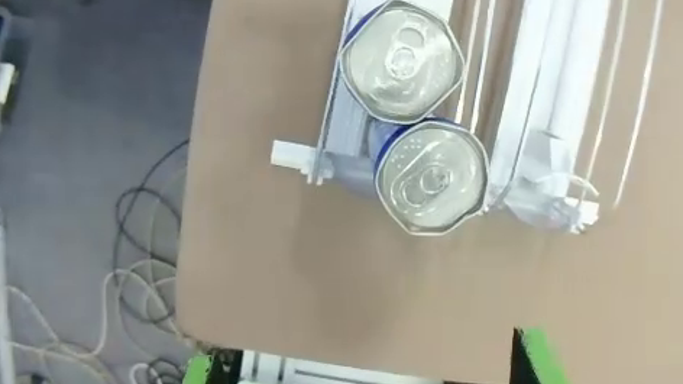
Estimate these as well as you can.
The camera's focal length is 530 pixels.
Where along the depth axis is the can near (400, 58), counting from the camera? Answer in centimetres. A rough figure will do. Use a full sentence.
The camera sees the can near (400, 58) at a depth of 21 cm.

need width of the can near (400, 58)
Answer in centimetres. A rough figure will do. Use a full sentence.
A grasp on the can near (400, 58) requires a jaw opening of about 5 cm.

